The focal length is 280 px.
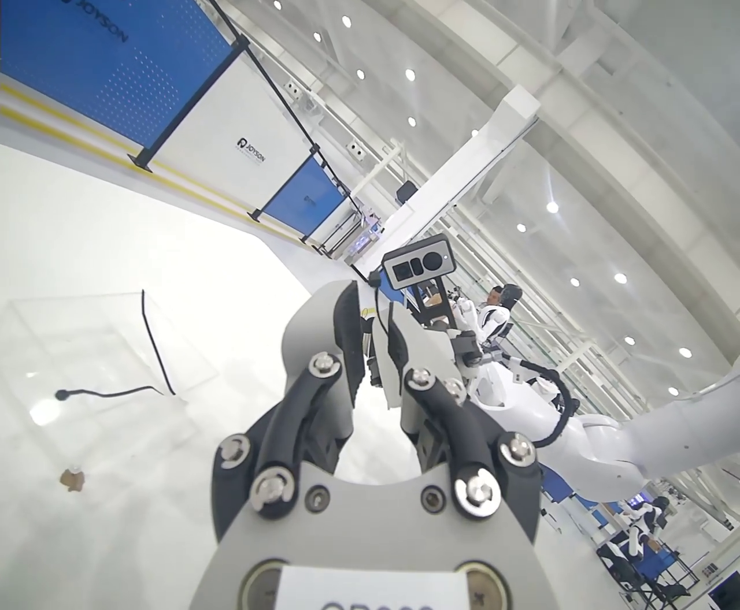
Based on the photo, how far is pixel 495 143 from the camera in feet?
12.246

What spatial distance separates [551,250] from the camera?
5.329 metres

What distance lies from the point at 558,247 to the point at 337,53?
5393 mm

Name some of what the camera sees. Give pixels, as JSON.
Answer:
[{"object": "thin black zip tie", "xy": [108, 395]}]

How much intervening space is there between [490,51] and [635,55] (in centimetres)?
171.0

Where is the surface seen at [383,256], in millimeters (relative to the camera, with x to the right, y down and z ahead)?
(7, -46, 261)

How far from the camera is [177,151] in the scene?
2082mm

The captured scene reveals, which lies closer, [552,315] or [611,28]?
[611,28]

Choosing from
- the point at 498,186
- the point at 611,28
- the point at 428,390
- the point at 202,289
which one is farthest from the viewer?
the point at 498,186

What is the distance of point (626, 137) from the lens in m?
3.085

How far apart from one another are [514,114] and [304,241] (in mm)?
3486

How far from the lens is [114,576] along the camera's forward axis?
0.388 ft

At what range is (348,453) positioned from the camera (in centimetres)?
34.9

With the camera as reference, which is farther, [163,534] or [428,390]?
[163,534]

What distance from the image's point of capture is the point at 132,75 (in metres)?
1.489

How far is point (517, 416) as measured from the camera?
0.284m

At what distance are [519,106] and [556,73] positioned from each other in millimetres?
612

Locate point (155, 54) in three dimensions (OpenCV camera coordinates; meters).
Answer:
(-1.316, -1.491, 1.485)
